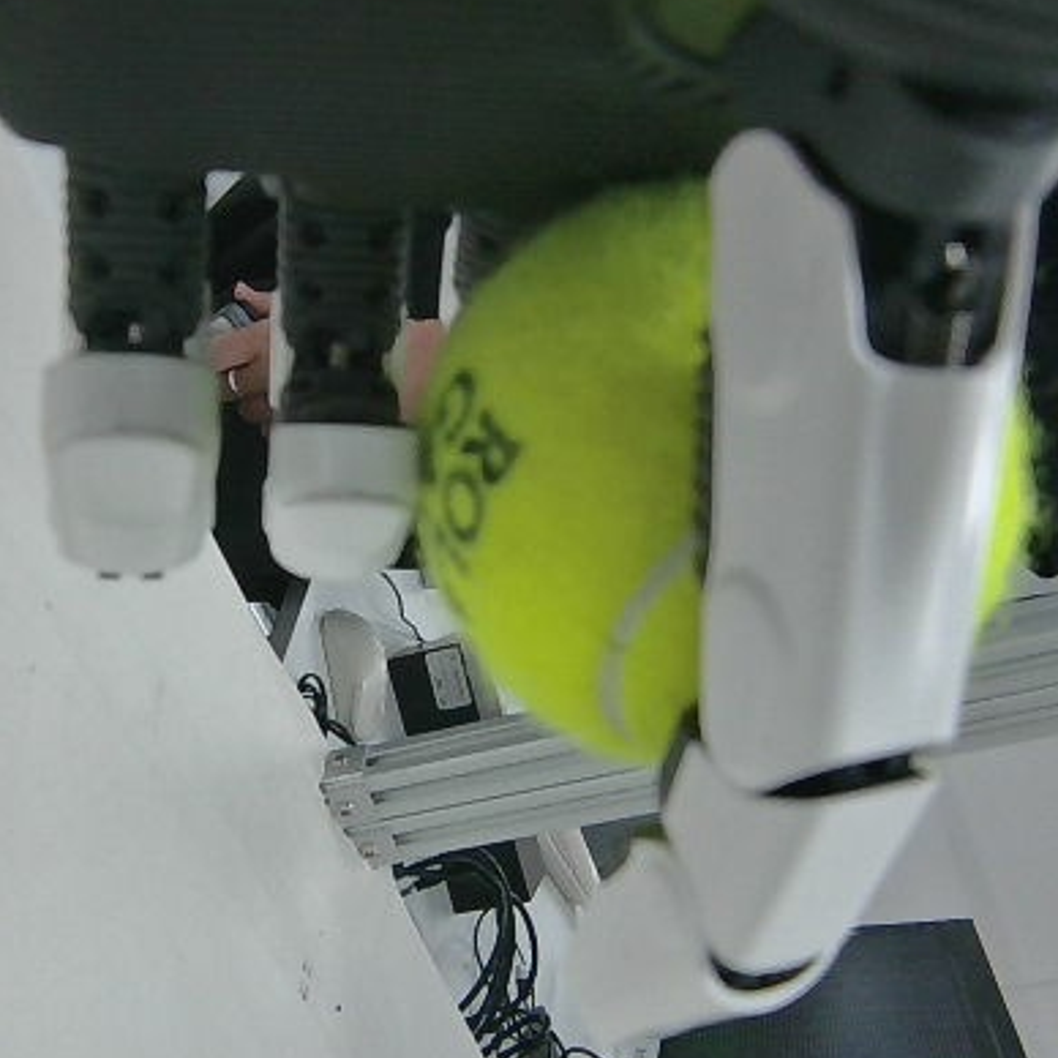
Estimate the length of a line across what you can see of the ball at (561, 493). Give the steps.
Real size ≈ 4.8 cm
Edges: (557, 727), (567, 218)
Size in pixels = √((567 − 557)² + (727 − 218)²) = 509 px
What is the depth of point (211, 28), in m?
0.09
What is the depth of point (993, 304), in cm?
7.3
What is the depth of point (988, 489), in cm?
7.5
